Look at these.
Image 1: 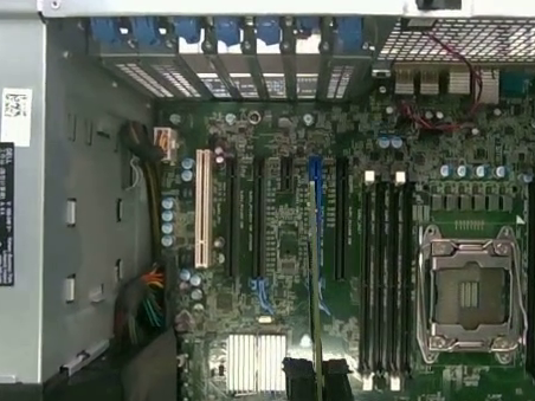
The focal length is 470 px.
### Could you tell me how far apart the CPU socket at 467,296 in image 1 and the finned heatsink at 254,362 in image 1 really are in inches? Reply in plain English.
About 6.5 inches apart.

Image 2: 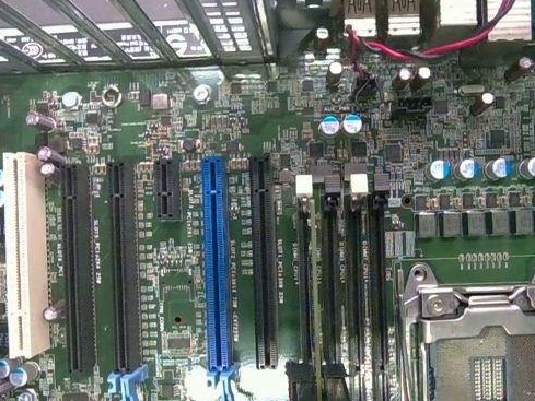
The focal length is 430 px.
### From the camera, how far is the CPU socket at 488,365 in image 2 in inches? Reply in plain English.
Around 6.9 inches.

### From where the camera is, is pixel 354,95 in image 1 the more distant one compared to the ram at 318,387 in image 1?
Yes

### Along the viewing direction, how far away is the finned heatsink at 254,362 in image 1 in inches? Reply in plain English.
It's roughly 13.6 inches from the lens.

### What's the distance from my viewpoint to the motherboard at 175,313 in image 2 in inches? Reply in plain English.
Close to 7.5 inches.

